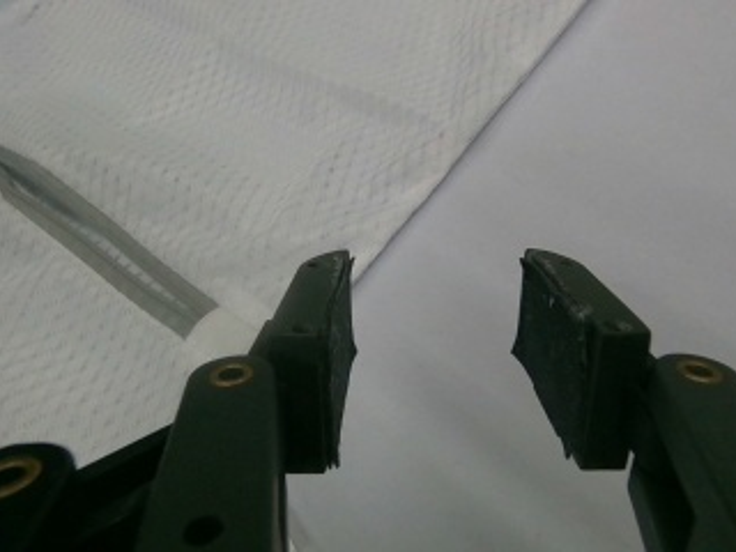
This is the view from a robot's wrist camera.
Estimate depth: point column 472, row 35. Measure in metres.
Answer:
0.221 metres
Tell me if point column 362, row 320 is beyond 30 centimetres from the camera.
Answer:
No
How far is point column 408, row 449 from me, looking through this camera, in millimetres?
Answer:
142 millimetres
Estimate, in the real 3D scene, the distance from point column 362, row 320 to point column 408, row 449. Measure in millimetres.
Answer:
44 millimetres
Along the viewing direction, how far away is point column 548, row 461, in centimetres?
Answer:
13.2 centimetres
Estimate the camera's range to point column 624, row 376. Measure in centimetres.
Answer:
7.0 centimetres
